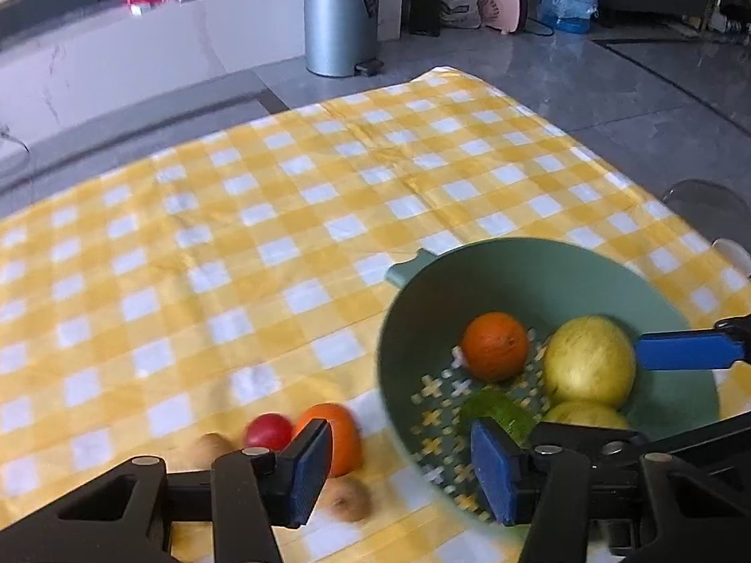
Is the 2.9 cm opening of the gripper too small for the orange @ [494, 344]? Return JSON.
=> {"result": true}
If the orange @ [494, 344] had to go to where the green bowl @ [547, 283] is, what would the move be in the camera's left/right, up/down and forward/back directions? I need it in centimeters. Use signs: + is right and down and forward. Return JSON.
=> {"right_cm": 4.0, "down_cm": -3.9, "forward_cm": 1.8}
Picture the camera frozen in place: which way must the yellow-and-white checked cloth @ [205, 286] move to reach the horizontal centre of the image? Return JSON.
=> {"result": "right"}
